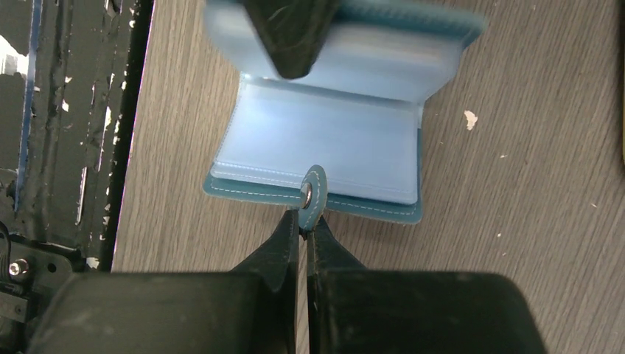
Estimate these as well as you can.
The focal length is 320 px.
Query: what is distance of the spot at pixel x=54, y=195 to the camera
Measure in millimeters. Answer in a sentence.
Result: The spot at pixel x=54, y=195 is at a depth of 206 millimeters.
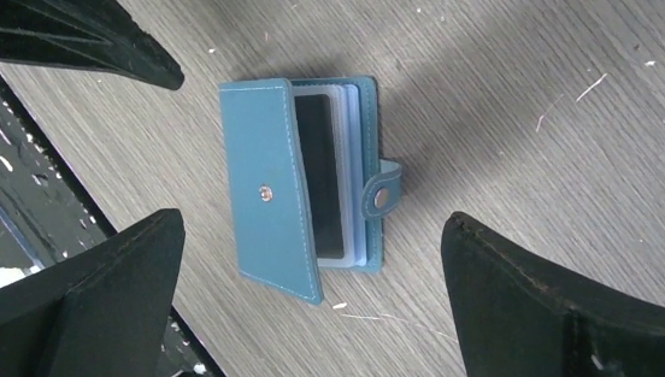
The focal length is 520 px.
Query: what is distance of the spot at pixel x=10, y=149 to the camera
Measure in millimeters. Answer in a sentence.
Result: The spot at pixel x=10, y=149 is at a depth of 335 millimeters.
